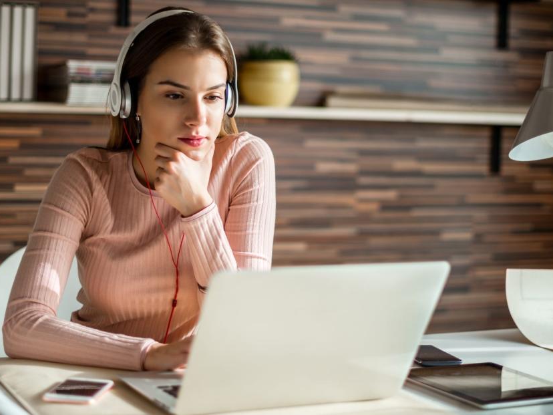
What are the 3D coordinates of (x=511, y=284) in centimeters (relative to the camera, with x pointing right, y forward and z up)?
(41, 145, -13)

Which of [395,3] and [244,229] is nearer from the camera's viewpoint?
[244,229]

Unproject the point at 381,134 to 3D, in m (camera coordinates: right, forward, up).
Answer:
(0.36, 2.89, 0.25)

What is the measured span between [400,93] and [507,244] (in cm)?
72

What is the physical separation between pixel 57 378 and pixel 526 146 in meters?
0.77

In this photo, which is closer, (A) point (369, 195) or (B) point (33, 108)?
(B) point (33, 108)

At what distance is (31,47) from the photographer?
2314 mm

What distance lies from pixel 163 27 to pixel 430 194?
5.62 feet

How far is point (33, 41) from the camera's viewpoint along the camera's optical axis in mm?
2308

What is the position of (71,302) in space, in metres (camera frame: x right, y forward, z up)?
(-0.43, 1.72, -0.20)

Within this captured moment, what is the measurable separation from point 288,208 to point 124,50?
1367 millimetres

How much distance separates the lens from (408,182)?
2956 millimetres

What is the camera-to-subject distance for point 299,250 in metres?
2.81

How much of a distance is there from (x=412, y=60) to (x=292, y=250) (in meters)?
0.79

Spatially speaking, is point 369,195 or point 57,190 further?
point 369,195

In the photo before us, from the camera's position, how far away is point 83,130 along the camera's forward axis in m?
2.52

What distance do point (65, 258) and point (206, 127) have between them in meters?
0.33

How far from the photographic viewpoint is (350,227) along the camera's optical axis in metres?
2.88

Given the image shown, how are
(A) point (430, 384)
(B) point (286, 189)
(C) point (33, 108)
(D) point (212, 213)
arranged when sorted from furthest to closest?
(B) point (286, 189) → (C) point (33, 108) → (D) point (212, 213) → (A) point (430, 384)

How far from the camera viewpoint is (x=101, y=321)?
154 cm

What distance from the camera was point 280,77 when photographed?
255cm

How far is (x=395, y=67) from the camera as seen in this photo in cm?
289

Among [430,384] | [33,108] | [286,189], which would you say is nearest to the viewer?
[430,384]
